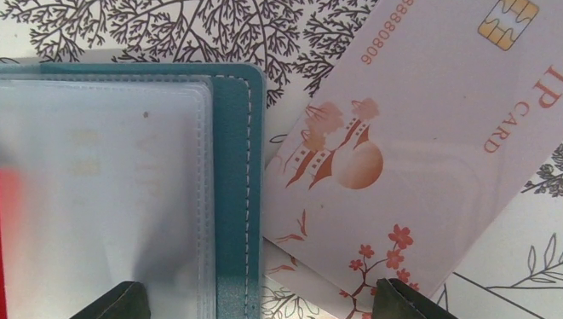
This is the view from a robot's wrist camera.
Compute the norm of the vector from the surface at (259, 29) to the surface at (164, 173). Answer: 43 millimeters
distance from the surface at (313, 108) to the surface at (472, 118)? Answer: 38 millimeters
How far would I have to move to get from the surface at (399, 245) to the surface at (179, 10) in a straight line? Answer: 82 millimeters
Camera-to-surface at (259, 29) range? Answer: 91 millimeters
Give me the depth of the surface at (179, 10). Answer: 91 millimeters
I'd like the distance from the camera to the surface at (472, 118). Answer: 91 millimeters
